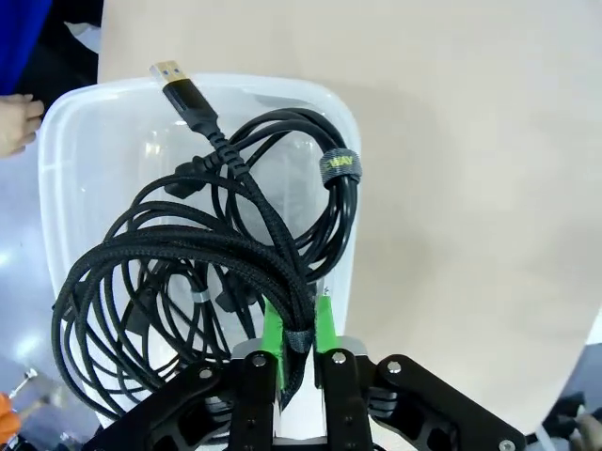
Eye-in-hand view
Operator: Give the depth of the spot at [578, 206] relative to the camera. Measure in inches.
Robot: 10.9
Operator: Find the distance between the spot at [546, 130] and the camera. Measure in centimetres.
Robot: 25.8
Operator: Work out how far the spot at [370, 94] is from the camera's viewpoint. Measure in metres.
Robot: 0.265
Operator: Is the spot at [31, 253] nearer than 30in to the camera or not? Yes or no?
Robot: no
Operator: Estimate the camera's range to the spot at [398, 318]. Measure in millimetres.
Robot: 328
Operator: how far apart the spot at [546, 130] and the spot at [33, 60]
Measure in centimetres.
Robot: 66.0
